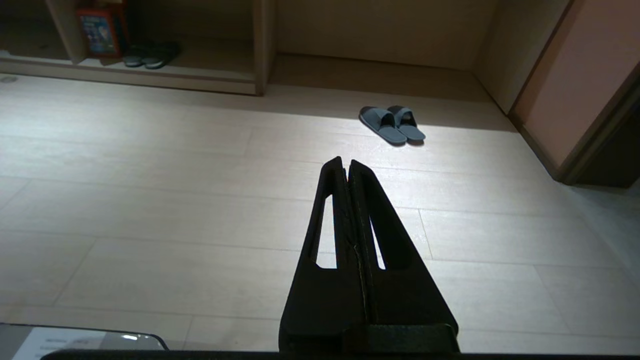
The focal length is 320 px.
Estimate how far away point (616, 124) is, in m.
1.046
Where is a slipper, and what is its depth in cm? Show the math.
Location: (376, 118)
Edge pixels: (377, 133), (392, 114)
Apparent span = √((392 - 377)² + (133 - 114)²) = 24 px
Real span ≈ 10.1 cm
Distance = focal length · real span / apparent span = 320 · 10.1 / 24 = 134.7 cm
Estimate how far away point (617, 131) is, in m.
1.067
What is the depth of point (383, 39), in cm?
184.0
